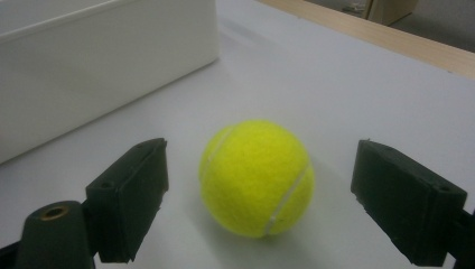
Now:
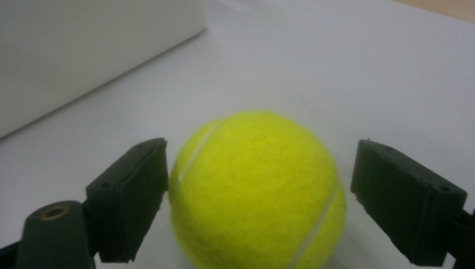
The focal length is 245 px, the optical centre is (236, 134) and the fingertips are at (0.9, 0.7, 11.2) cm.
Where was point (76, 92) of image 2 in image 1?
[114, 104]
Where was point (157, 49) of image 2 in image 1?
[179, 73]
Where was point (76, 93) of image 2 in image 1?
[114, 105]
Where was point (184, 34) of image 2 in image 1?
[201, 62]
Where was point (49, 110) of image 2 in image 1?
[92, 118]
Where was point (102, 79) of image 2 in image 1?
[135, 94]
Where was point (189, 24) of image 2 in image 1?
[206, 54]
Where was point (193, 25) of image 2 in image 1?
[208, 55]
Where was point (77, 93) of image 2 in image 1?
[115, 105]
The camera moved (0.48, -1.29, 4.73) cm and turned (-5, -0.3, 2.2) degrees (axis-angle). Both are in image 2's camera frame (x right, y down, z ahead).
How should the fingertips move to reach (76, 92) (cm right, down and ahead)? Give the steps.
In image 1: (114, 104)
Lens distortion: small
Corrected for the turn = (114, 104) rotated by (5, 0.3, -2.2) degrees = (112, 87)
Disparity in x = 112 - 76 = 36 px
Pixels from centre = 112 - 236 = -124 px
Depth = (focal length · move right - pixels from centre · move ahead) / disparity = (245 · 0.48 - (-124) · 4.73) / 36 = (117.6 - (-586.52)) / 36 = 704.12 / 36 = 19.6 cm
Right of the camera ≈ -13.0 cm
Down from the camera ≈ -3.4 cm
From the fingertips = (right, down, depth) - fingertips = (-13.0, -3.4, 19.6) - (0.9, 0.7, 11.2) = (-13.9, -4.1, 8.4) cm
Is that point where the fingertips would close? no
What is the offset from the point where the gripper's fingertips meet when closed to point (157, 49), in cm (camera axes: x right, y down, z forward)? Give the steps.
In image 1: (179, 73)
Lens distortion: small
Corrected for the turn = (179, 73) rotated by (5, 0.3, -2.2) degrees = (176, 52)
Disparity in x = 176 - 157 = 19 px
Pixels from centre = 176 - 236 = -60 px
Depth = (focal length · move right - pixels from centre · move ahead) / disparity = (245 · 0.48 - (-60) · 4.73) / 19 = (117.6 - (-283.8)) / 19 = 401.4 / 19 = 21.1 cm
Right of the camera = (x - centre x) · depth / focal length = (157 - 236) · 21.1 / 245 = -6.8 cm
Down from the camera = (y - centre y) · depth / focal length = (49 - 134) · 21.1 / 245 = -7.3 cm
From the fingertips = (right, down, depth) - fingertips = (-6.8, -7.3, 21.1) - (0.9, 0.7, 11.2) = (-7.7, -8.0, 9.9) cm
Is that point where the fingertips would close? no
